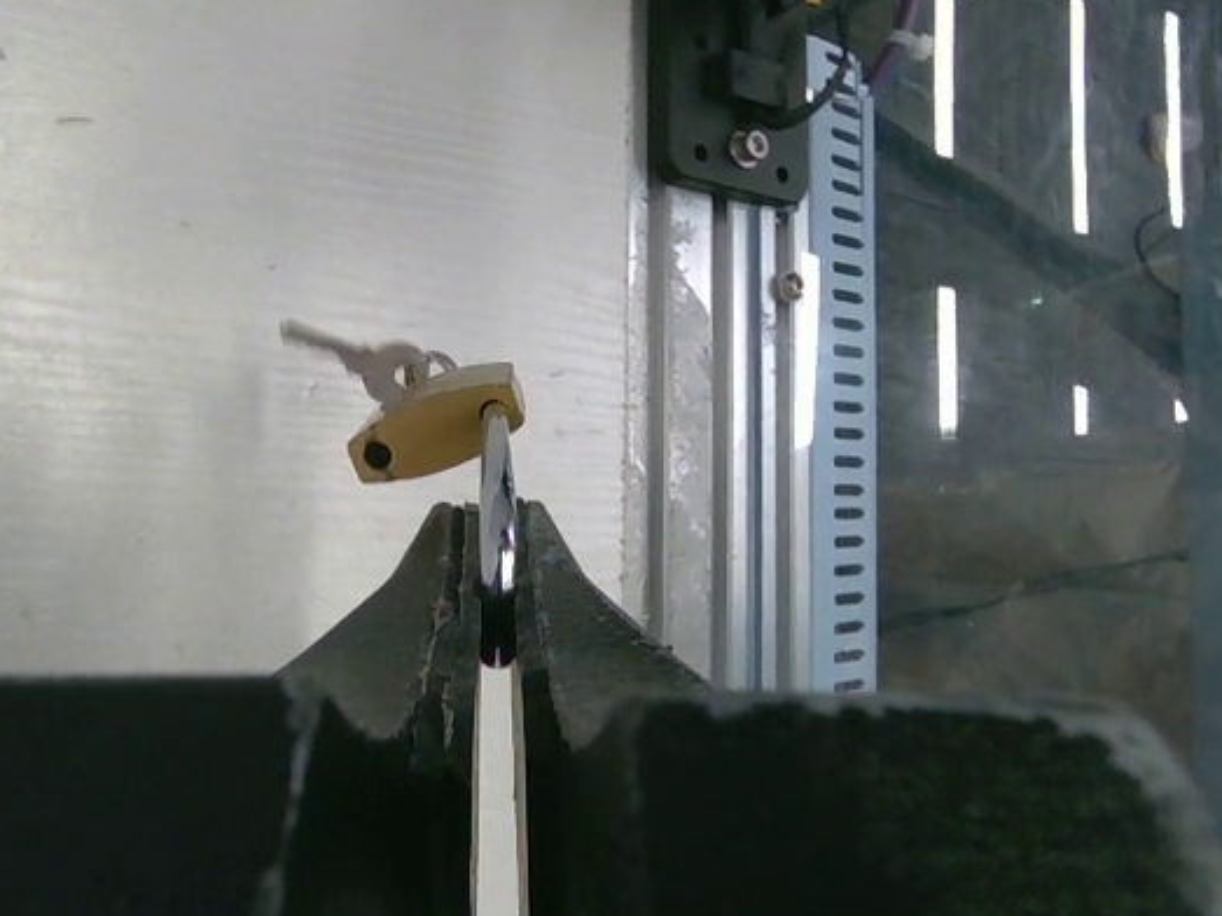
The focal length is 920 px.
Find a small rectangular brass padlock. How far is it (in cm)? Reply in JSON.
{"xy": [428, 431], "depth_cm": 15.8}
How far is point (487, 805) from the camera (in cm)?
26.4
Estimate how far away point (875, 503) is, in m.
0.364
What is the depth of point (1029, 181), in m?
0.435
